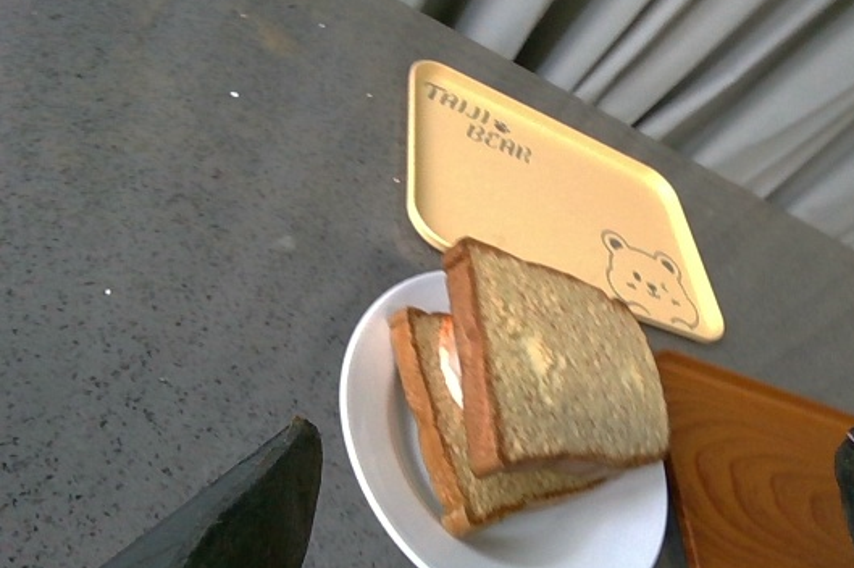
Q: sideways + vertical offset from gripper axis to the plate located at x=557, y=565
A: right by 0.012 meters, then down by 0.198 meters
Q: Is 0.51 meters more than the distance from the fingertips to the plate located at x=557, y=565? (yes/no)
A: yes
